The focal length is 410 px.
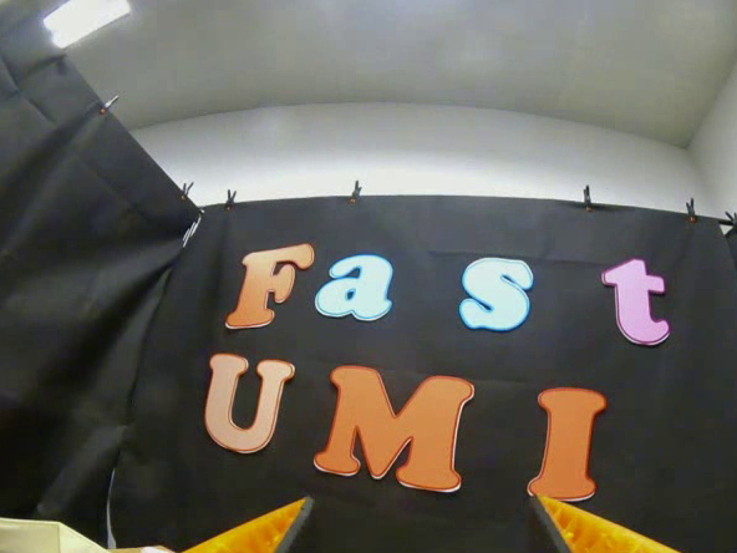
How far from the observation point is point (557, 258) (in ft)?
3.736

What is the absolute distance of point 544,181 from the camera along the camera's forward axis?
1.903 meters

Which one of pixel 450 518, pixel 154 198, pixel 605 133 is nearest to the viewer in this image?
pixel 450 518

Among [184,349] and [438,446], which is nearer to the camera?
[438,446]

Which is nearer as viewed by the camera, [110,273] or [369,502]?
[369,502]

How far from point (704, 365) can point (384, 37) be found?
2440mm

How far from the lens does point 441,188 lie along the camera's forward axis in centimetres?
194.1

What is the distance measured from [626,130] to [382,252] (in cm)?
209.1

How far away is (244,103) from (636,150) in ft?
8.747

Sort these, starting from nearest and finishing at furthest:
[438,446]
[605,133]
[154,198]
[438,446], [154,198], [605,133]

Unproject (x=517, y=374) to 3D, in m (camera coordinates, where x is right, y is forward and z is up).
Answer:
(0.363, 0.926, -0.271)

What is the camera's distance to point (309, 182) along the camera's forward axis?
211.2 centimetres

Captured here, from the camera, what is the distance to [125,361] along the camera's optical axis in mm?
1194

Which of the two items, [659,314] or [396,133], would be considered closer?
[659,314]

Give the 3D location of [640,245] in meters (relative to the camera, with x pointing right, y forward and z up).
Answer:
(0.859, 1.103, 0.146)

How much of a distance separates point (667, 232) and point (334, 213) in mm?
1203

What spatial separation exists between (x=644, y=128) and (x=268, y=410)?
277.6cm

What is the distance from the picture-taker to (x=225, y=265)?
4.991ft

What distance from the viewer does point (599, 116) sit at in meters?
2.142

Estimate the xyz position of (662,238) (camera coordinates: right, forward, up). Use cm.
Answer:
(96.3, 110.5, 18.7)

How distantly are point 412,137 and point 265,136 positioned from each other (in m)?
0.982

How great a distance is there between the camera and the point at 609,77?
73.36 inches

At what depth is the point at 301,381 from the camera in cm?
107.8
